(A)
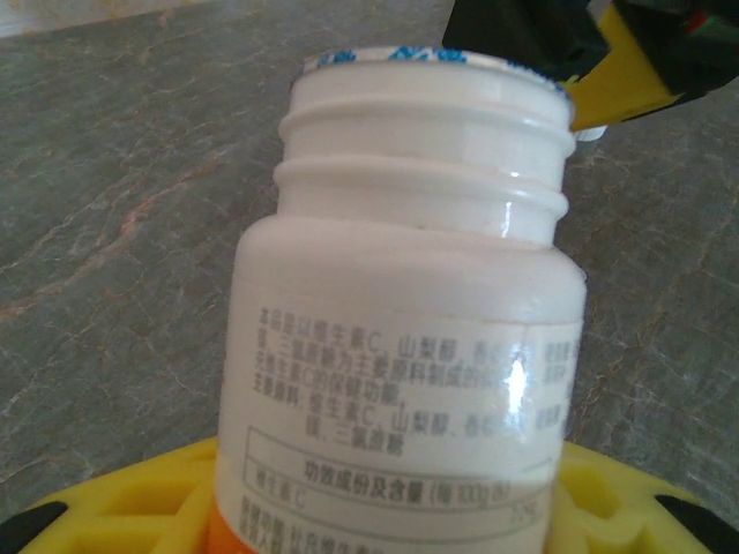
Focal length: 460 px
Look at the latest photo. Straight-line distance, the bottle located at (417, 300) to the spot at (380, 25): 46 centimetres.
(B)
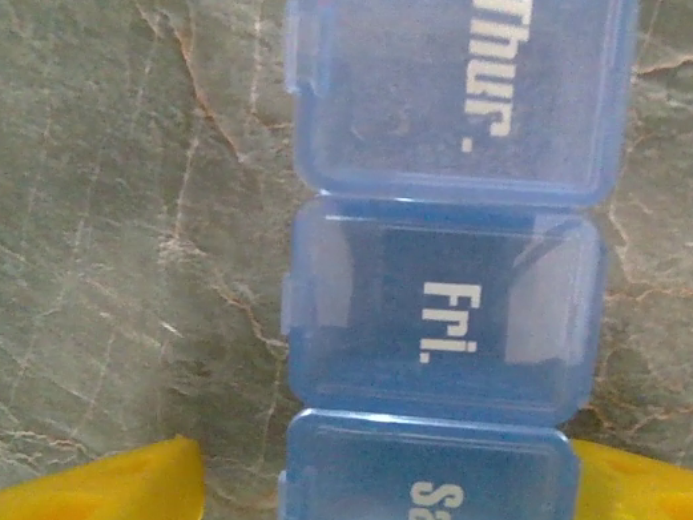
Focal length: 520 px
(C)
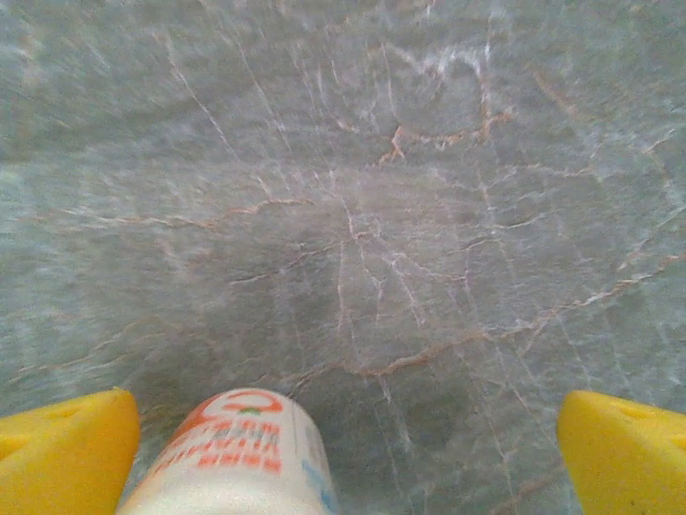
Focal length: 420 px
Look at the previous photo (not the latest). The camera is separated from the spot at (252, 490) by 10 centimetres.
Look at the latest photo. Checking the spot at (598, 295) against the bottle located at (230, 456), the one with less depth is the bottle located at (230, 456).
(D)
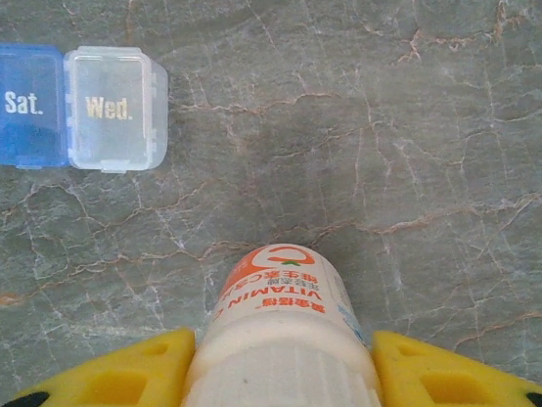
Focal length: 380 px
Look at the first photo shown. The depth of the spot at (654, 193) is 30 centimetres.
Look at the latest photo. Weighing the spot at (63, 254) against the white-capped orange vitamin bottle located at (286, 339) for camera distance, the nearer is the white-capped orange vitamin bottle located at (286, 339).
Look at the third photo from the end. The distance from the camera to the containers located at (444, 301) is 6 centimetres.
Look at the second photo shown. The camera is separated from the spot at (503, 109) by 6 centimetres.
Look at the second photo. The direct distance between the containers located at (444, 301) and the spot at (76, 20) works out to 8 centimetres.
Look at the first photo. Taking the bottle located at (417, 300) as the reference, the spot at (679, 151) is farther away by 28 centimetres.
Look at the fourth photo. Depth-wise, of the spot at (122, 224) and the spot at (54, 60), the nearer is the spot at (54, 60).
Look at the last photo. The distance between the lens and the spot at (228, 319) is 9 centimetres.
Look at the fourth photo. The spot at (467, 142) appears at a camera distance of 14 centimetres.
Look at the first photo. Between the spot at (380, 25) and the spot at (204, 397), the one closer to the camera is the spot at (204, 397).
